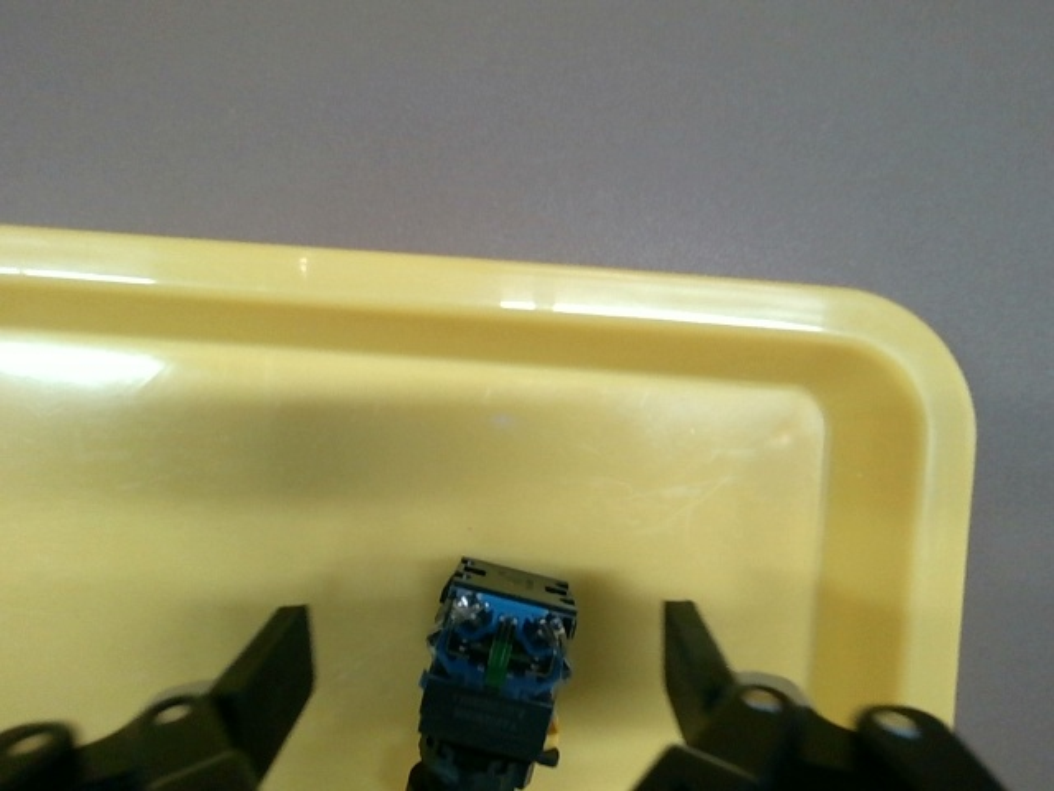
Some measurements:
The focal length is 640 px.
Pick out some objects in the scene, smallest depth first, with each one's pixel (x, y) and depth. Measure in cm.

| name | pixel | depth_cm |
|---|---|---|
| blue black electronic component | [501, 636] | 15.4 |
| yellow plastic tray | [200, 439] | 18.3 |

